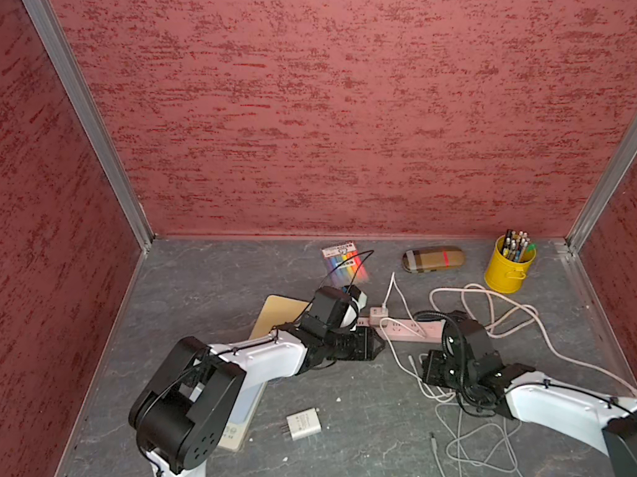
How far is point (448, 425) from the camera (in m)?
0.906
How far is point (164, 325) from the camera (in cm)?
105.5
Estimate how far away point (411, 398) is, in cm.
94.7
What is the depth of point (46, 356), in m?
0.853
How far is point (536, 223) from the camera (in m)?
1.229
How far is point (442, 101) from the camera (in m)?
0.949
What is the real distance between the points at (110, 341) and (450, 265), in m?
0.858
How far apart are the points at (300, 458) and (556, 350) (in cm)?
61.4
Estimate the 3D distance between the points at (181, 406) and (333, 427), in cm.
44.5
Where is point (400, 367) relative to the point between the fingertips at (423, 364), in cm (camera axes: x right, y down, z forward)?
-4.1, 1.6, 5.0
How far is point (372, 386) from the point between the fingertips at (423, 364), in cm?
12.0
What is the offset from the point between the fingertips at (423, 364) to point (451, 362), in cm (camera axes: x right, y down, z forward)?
2.9, -2.7, -12.0
